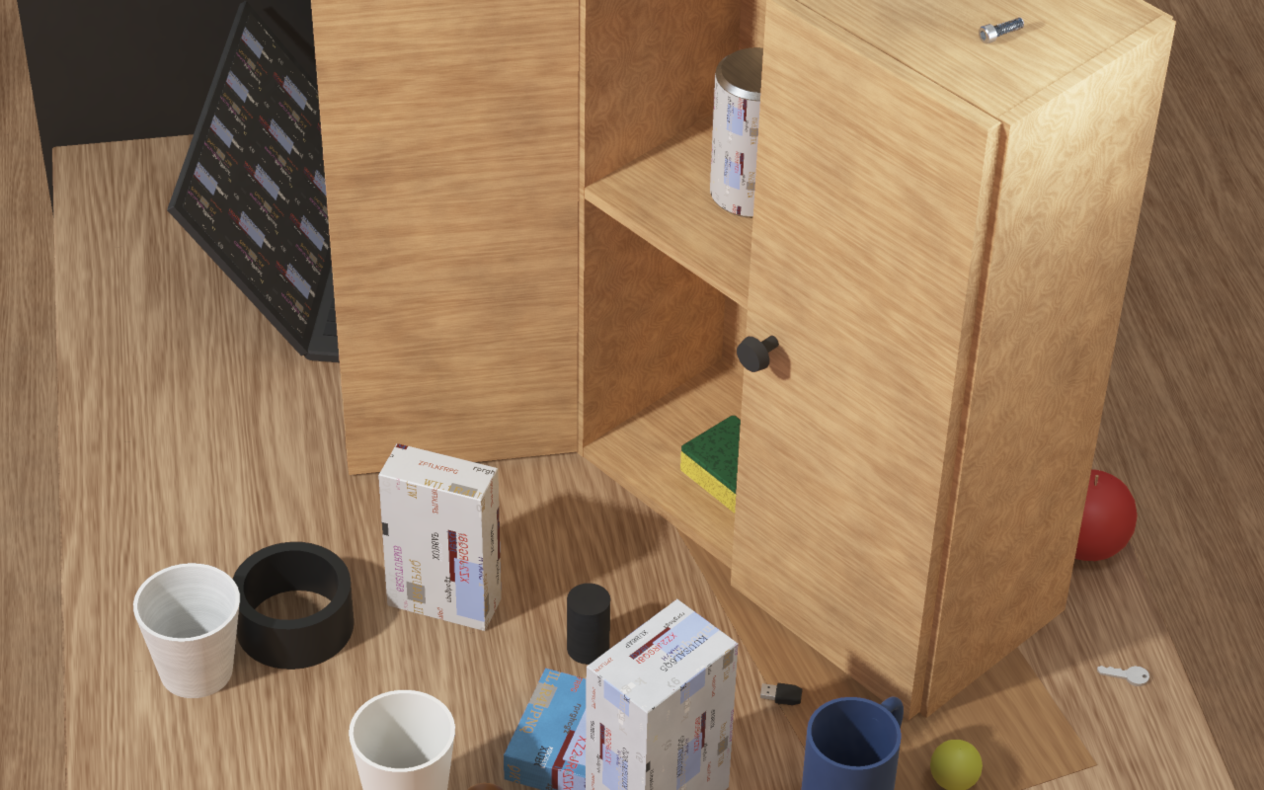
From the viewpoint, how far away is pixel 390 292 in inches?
85.41

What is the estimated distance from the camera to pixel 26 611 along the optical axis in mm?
3437

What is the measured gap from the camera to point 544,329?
2224mm

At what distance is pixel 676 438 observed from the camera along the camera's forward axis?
91.72 inches

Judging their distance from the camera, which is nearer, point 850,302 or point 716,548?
point 850,302

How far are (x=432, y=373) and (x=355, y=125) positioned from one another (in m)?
0.270

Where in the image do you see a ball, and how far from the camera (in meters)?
[956, 764], 2.038 meters

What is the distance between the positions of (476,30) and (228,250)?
443 millimetres

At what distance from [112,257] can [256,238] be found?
19.3 cm

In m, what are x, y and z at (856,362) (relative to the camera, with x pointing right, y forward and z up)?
(0.163, 1.937, 0.023)

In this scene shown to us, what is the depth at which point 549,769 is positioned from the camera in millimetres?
2038

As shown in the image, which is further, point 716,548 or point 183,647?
point 716,548

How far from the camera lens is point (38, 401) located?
12.220 ft

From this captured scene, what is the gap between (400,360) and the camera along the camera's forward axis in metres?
2.222

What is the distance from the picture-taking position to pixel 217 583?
2.116 m

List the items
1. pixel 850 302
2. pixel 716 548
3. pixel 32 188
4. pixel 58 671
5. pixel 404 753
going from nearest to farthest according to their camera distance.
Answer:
pixel 850 302, pixel 404 753, pixel 716 548, pixel 58 671, pixel 32 188

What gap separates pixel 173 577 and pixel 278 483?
0.204 metres

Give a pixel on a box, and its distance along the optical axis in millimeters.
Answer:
(551,736), 2059 millimeters

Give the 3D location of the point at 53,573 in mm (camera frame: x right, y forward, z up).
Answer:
(-755, 3487, -233)
